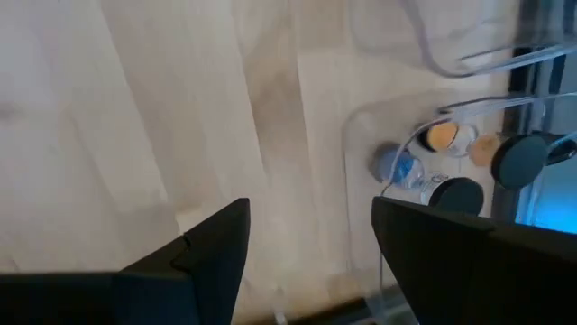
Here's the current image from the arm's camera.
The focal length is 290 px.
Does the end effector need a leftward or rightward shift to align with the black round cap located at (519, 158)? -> Right, as far as I can tell.
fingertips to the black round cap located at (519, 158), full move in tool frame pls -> Go 0.172 meters to the right, 0.022 meters down and 0.119 meters forward.
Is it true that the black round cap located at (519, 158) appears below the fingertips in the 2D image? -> No.
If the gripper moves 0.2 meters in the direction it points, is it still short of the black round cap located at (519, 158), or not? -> no
